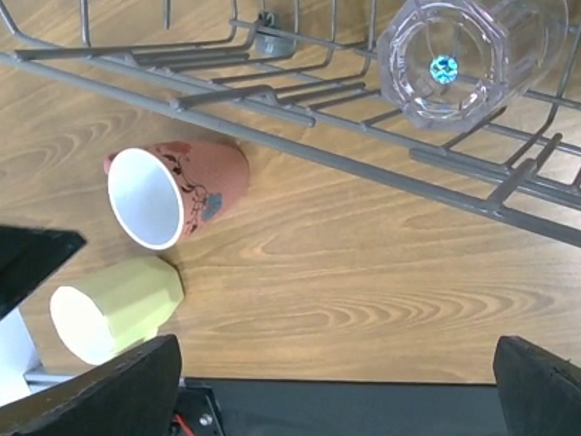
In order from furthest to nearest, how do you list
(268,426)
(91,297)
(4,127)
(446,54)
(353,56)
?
(4,127) > (268,426) > (91,297) > (353,56) > (446,54)

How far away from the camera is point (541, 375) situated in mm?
108

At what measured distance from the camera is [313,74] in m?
0.449

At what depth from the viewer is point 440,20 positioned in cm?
25.7

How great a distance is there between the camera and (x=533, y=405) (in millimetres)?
112

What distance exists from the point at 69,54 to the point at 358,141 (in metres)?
0.233

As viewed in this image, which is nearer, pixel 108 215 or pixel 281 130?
pixel 281 130

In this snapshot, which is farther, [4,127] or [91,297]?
[4,127]

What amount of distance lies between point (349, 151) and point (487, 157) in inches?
4.41

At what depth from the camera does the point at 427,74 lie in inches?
10.55

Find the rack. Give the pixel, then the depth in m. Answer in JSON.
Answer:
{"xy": [406, 183], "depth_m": 0.178}

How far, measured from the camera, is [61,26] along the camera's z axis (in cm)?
60.0

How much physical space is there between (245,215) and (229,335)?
144 millimetres

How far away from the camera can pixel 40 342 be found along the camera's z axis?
83.6 centimetres

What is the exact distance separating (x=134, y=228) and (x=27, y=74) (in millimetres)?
293

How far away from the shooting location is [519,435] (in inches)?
4.75

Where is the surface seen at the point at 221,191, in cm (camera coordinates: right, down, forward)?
(-5.6, -2.1, 47.2)

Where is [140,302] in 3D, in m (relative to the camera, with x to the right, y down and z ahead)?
(-0.146, 0.084, 0.554)
